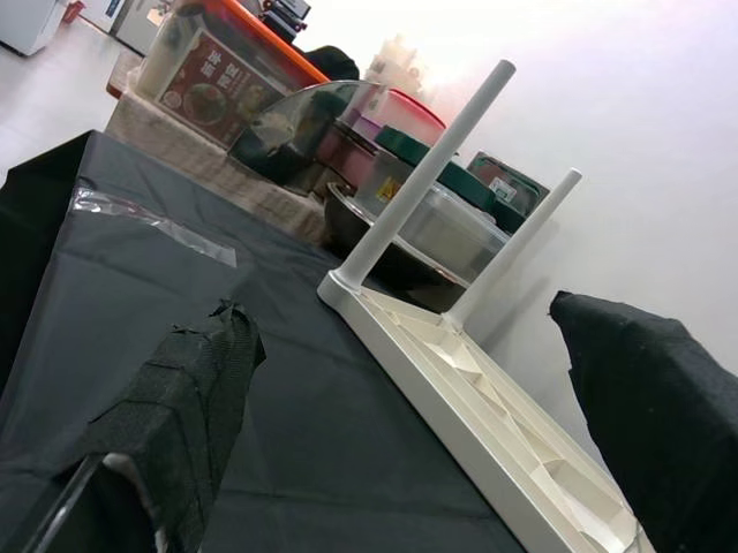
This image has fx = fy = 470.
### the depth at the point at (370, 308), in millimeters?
Roughly 608mm

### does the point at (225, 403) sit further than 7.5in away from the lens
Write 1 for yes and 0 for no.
0

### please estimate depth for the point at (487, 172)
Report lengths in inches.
Roughly 44.9in

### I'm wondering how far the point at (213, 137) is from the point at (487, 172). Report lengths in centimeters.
Roughly 64.4cm

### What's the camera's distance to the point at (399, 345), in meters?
Roughly 0.567m

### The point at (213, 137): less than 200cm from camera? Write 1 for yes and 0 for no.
1

